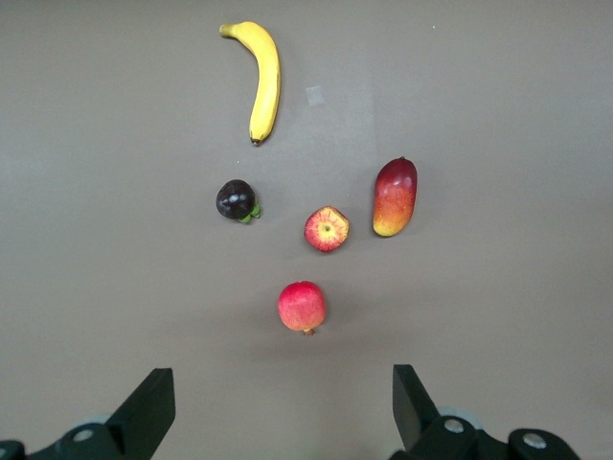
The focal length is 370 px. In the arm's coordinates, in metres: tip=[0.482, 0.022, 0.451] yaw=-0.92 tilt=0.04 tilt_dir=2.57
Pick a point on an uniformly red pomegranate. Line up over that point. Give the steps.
Uniformly red pomegranate: at (302, 306)
Where the gripper would land: (313, 248)
Gap right in the picture ≈ -0.017 m
Gap up in the picture ≈ -0.087 m
Picture right, in the arm's axes = (cos(yaw), sin(yaw)) = (cos(-0.92), sin(-0.92)) = (0.606, -0.796)
Picture up, in the arm's axes = (-sin(yaw), cos(yaw)) = (0.796, 0.606)
Move = gap right * picture right + gap up * picture up = -0.017 * (0.606, -0.796) + (-0.087) * (0.796, 0.606) = (-0.080, -0.039) m
New position = tip + move = (0.482, 0.022) + (-0.080, -0.039) = (0.402, -0.017) m
Length of the move = sqrt((-0.080)^2 + (-0.039)^2) = 0.089 m
Lined up before the move (within 0.02 m)? 0.089 >= 0.02, so no
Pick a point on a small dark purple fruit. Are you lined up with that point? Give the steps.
Small dark purple fruit: at (235, 200)
Where the gripper would land: (313, 248)
Gap right in the picture ≈ -0.117 m
Gap up in the picture ≈ 0.074 m
Picture right, in the arm's axes = (cos(yaw), sin(yaw)) = (cos(-0.92), sin(-0.92)) = (0.606, -0.796)
Picture up, in the arm's axes = (-sin(yaw), cos(yaw)) = (0.796, 0.606)
Move = gap right * picture right + gap up * picture up = -0.117 * (0.606, -0.796) + 0.074 * (0.796, 0.606) = (-0.012, 0.138) m
New position = tip + move = (0.482, 0.022) + (-0.012, 0.138) = (0.470, 0.160) m
Length of the move = sqrt((-0.012)^2 + 0.138^2) = 0.139 m
Lined up (within 0.02 m)? 0.139 >= 0.02, so no
